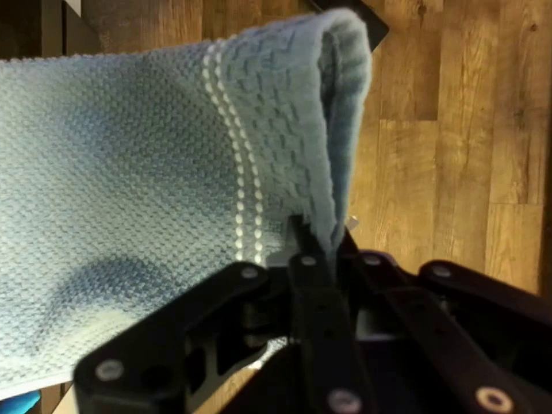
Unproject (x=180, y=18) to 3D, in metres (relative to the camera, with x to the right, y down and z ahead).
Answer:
(-0.221, -0.435, 0.959)

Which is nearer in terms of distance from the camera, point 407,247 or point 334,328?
point 334,328

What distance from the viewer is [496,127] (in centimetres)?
108.0

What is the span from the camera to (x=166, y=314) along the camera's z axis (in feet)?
0.337

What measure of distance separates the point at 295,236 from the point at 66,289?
0.327 feet

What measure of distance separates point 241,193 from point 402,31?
100.0 centimetres

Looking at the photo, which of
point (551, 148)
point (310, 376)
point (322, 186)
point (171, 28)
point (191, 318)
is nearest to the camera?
point (310, 376)

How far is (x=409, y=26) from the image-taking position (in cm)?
103.0

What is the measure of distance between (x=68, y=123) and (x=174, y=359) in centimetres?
13.3

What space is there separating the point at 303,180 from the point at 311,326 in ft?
0.255

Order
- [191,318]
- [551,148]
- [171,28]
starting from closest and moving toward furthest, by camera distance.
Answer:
[191,318] → [171,28] → [551,148]

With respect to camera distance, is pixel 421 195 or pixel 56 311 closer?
pixel 56 311

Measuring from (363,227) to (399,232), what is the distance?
9.1cm

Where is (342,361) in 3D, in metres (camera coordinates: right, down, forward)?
(0.012, 0.029, 0.081)

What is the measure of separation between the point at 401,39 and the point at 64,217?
1.021m

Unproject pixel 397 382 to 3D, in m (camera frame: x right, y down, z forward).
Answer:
(0.024, 0.035, 0.087)

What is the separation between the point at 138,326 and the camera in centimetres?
9.7

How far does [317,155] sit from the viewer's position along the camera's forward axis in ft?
0.509

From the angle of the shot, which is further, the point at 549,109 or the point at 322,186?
the point at 549,109

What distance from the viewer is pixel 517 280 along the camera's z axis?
1131 mm

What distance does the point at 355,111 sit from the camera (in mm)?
164

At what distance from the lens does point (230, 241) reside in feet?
0.567

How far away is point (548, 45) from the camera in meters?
1.080
